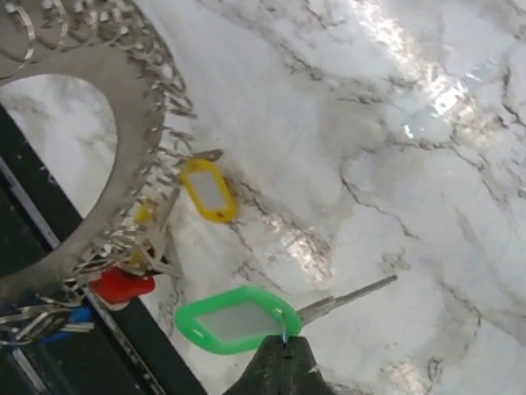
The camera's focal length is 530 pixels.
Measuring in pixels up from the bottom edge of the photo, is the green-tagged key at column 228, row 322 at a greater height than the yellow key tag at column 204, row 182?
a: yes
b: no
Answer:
b
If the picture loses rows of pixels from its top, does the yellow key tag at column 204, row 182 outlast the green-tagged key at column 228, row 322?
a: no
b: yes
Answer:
a
